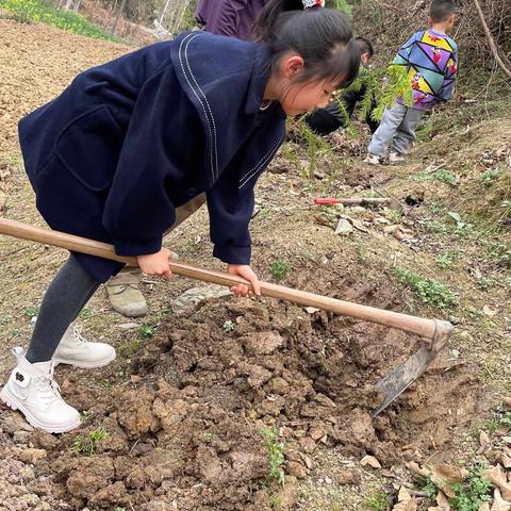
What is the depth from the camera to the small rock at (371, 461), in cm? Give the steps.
Edges: (360, 460), (381, 466)
Physical size across the line of sight ~ 8.9 cm
Apparent size = sqrt((381 - 360)**2 + (466 - 460)**2) = 22 px
Focal length ~ 600 px
Distance = focal length * physical size / apparent size = 600 * 8.9 / 22 = 242.7 cm
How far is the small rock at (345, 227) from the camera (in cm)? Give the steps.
Edges: (335, 229), (353, 229)
Physical size across the line of sight ~ 11.3 cm
Apparent size = 353 - 335 = 18 px
Distance = focal length * physical size / apparent size = 600 * 11.3 / 18 = 376.7 cm
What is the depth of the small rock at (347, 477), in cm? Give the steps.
Edges: (337, 477), (360, 477)
Physical size across the line of sight ~ 9.0 cm
Apparent size = 360 - 337 = 23 px
Distance = focal length * physical size / apparent size = 600 * 9.0 / 23 = 234.8 cm
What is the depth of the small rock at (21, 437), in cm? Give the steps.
Edges: (12, 437), (29, 437)
Physical size across the line of sight ~ 6.6 cm
Apparent size = 29 - 12 = 17 px
Distance = focal length * physical size / apparent size = 600 * 6.6 / 17 = 232.9 cm
